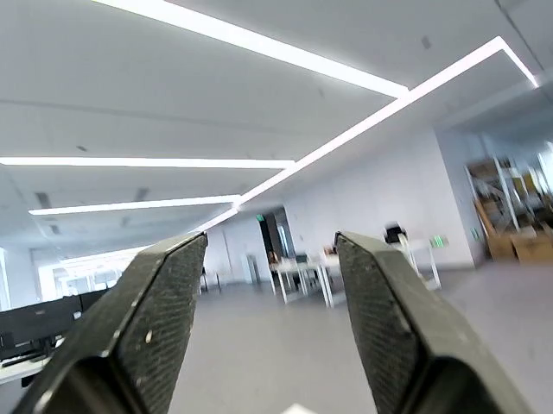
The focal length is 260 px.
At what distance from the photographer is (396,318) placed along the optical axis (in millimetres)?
57

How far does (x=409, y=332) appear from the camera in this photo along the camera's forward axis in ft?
0.175

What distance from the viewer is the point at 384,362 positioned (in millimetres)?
63

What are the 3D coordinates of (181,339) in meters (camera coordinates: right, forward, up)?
(-0.026, 0.076, -0.033)

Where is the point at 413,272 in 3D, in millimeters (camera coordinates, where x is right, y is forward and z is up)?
(34, 63, -12)

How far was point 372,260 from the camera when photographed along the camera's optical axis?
68 mm

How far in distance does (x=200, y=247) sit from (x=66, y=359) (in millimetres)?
50

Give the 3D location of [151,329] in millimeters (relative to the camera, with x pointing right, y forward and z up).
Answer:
(-28, 61, -25)

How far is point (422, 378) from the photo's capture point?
5.1 centimetres

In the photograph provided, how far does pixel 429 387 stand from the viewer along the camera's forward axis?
51 mm

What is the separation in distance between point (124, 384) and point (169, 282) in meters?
0.024

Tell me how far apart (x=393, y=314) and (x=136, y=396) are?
5.8cm

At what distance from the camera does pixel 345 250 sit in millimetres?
87

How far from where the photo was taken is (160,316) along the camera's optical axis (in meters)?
0.064

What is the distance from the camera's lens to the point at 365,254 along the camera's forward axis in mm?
72
